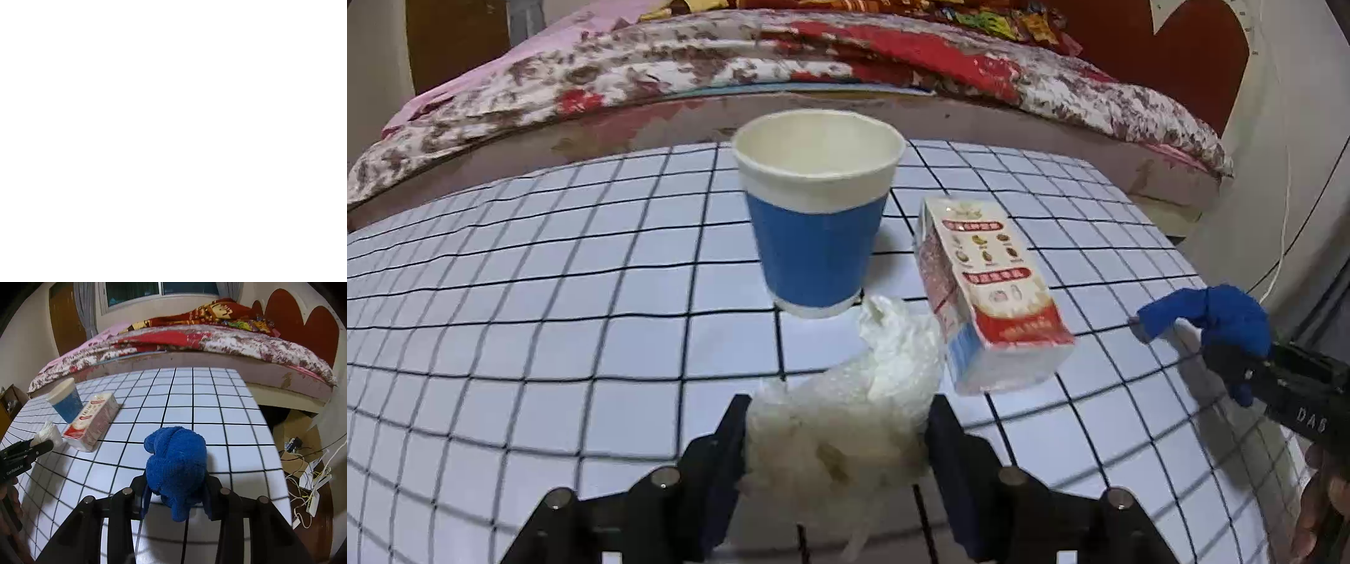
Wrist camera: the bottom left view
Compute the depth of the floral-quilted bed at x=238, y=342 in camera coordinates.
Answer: Roughly 0.324 metres
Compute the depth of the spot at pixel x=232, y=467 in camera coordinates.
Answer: Roughly 0.139 metres
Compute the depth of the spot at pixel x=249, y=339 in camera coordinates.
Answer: Roughly 0.330 metres
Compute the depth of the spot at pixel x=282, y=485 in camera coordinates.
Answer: Roughly 0.110 metres
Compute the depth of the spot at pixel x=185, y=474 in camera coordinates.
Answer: Roughly 0.079 metres
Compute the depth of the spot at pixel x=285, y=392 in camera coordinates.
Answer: Roughly 0.401 metres
